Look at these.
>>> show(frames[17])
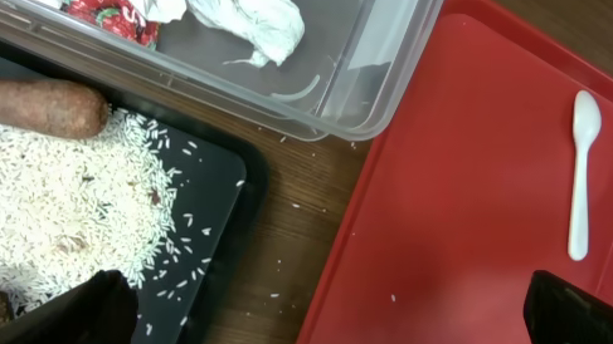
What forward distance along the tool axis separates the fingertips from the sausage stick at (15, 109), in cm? 13.9
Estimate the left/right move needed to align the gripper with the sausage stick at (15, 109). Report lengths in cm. left 17.4
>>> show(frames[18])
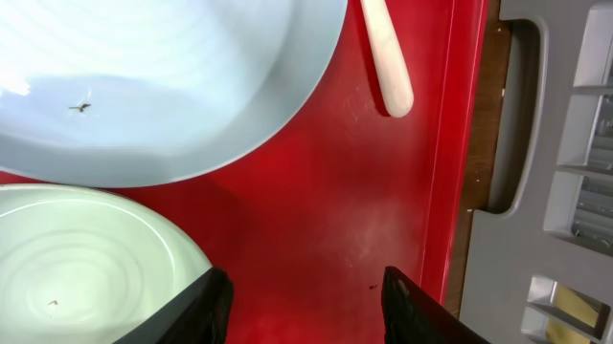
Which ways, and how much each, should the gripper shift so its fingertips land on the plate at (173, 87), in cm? left 5.8; up 4.6; forward 6.7
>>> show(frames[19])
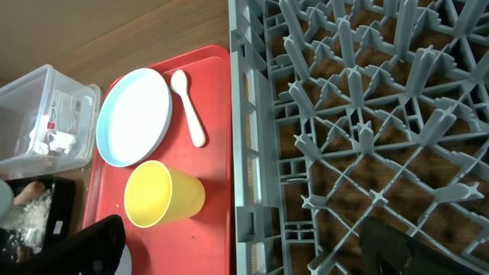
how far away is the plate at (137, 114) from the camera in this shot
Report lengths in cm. 45.6
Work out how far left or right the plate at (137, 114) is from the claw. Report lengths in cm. left 19.5
